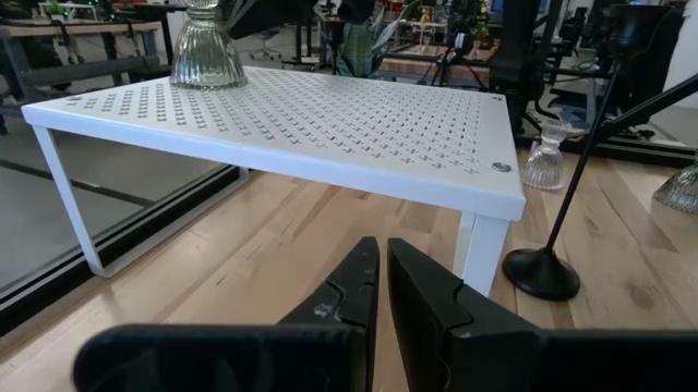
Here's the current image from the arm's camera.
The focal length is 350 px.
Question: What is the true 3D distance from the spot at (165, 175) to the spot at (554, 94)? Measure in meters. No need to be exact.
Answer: 2.67 meters.

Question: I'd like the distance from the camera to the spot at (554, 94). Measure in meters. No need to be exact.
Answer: 2.53 meters.

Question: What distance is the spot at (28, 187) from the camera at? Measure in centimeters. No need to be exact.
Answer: 202 centimeters.

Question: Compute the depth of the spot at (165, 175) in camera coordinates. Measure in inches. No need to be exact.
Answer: 80 inches.

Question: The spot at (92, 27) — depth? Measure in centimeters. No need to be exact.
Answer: 281 centimeters.

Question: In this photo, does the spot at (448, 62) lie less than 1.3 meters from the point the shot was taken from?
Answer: Nope.

